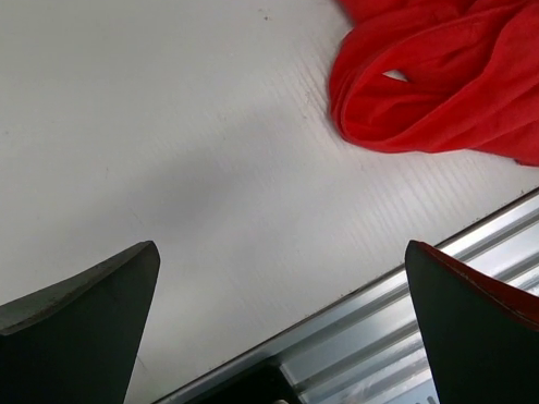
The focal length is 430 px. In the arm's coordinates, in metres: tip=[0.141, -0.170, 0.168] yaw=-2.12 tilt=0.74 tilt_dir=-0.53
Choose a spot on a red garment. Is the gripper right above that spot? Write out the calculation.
Red garment: at (504, 26)
Going straight down, the gripper lands at: (288, 190)
Error right in the image ≈ 0.128 m
Error up in the image ≈ 0.103 m
Image right, in the arm's axes = (cos(yaw), sin(yaw)) = (cos(-2.12), sin(-2.12)) = (-0.522, -0.853)
Image up, in the arm's axes = (-sin(yaw), cos(yaw)) = (0.853, -0.522)
Move = error right × image right + error up × image up = 0.128 × (-0.522, -0.853) + 0.103 × (0.853, -0.522) = (0.021, -0.163) m
Goal = tip + move = (0.141, -0.170) + (0.021, -0.163) = (0.162, -0.333) m
Distance to move = √(0.021² + (-0.163)²) = 0.164 m
Lined up (within 0.02 m)? 0.164 ≥ 0.02, so no
